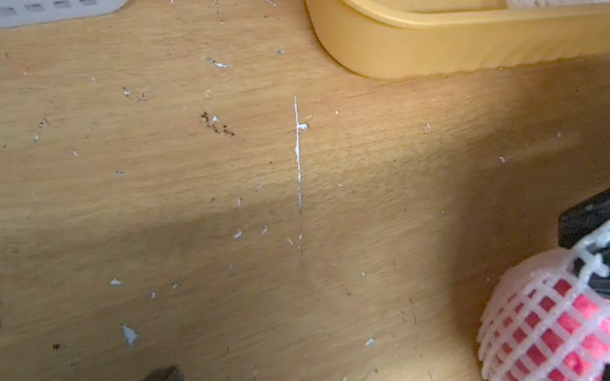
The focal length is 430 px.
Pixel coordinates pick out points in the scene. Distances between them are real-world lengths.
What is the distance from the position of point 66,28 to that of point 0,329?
0.431 ft

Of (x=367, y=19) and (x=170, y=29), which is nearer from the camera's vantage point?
(x=367, y=19)

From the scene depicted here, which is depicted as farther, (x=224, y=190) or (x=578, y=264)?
(x=224, y=190)

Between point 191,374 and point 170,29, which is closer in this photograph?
point 191,374

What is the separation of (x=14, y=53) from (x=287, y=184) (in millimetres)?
140

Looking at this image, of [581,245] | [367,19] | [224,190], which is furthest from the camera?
[224,190]

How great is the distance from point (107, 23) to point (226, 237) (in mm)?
123

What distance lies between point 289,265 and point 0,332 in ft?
0.356

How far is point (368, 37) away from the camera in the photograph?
0.662 feet

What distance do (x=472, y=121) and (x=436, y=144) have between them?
0.095 feet

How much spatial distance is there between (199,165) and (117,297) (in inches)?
2.40

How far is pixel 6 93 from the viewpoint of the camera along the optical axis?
0.222m

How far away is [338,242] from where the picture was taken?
0.212 metres

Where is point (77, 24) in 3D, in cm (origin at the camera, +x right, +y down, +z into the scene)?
(-11.2, -8.0, 23.6)

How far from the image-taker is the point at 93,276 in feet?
0.657

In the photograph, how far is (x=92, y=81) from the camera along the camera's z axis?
227 mm

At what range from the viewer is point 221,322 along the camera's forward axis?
0.649 ft

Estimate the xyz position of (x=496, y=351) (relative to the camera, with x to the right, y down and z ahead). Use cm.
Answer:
(7.5, 5.8, 16.5)

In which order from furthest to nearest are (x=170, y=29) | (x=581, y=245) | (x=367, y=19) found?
(x=170, y=29), (x=367, y=19), (x=581, y=245)

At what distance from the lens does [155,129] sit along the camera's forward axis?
222mm

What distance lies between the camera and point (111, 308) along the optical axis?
0.197m

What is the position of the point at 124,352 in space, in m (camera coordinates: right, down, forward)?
(-0.068, 0.058, 0.192)

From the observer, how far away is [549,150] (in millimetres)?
240
